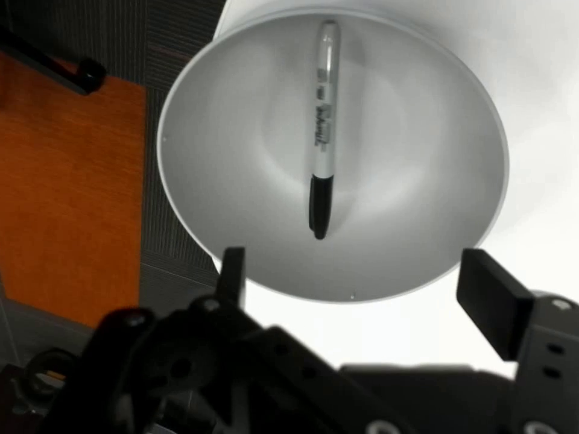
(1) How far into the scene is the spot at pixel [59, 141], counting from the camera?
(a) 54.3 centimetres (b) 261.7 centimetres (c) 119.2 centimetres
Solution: c
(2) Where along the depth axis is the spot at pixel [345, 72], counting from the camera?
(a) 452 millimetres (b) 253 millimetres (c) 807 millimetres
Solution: b
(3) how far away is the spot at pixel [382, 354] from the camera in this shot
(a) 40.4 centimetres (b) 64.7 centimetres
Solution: a
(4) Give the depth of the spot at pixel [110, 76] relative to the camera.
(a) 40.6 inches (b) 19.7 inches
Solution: a
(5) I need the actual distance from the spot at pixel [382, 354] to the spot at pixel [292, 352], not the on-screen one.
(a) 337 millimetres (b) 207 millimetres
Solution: a
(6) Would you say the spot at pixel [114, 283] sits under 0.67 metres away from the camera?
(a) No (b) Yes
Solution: a
